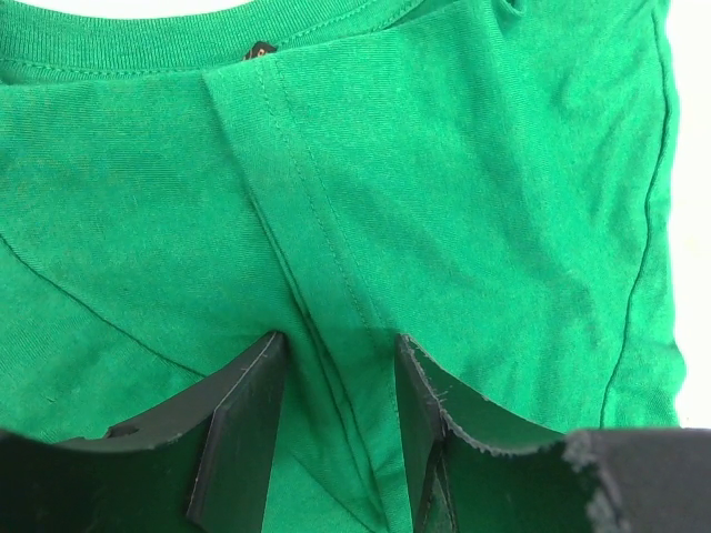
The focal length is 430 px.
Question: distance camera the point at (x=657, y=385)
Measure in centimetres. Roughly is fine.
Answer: 19cm

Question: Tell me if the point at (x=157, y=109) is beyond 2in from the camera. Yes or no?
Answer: Yes

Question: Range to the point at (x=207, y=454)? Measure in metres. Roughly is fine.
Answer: 0.07m

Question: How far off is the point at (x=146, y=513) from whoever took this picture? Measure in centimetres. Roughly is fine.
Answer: 6cm

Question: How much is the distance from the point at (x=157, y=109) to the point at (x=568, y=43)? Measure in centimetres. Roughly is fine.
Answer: 15cm

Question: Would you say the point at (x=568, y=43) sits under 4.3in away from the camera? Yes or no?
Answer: No

